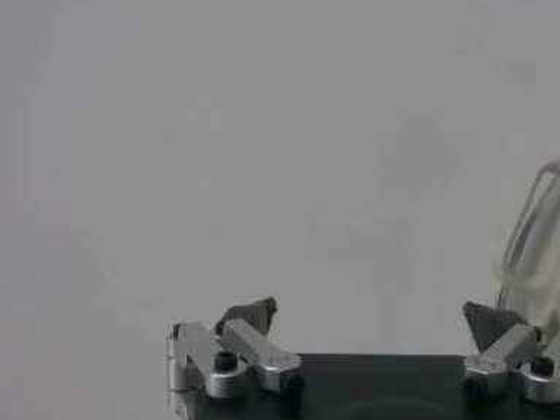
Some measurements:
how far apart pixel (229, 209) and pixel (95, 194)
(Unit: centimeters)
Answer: 17.8
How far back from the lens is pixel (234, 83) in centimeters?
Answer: 65.1
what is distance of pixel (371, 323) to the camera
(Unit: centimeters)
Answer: 61.9
